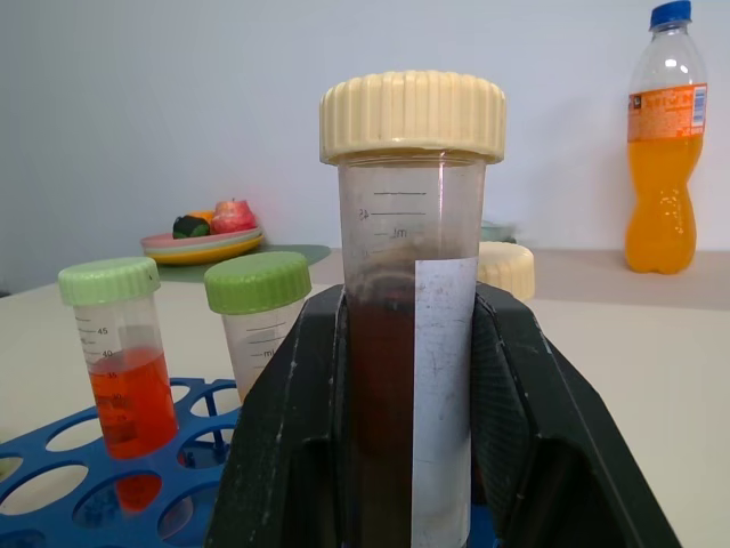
(1) The brown tube at (412,343) is how far from the camera?
(A) 0.158 meters
(B) 0.075 meters
Solution: B
(2) More than 0.29 meters between the camera and the spot at pixel (689,95)?
(A) No
(B) Yes
Solution: B
(3) Guess how far the spot at pixel (339,98) is from the lens.
(A) 0.074 meters
(B) 0.039 meters
(C) 0.137 meters
Solution: A
(4) distance camera the spot at pixel (163,119)
(A) 0.373 meters
(B) 0.815 meters
Solution: B
(5) What's the z-distance of the spot at pixel (405,474) from the camera?
(A) 0.080 meters
(B) 0.042 meters
Solution: A
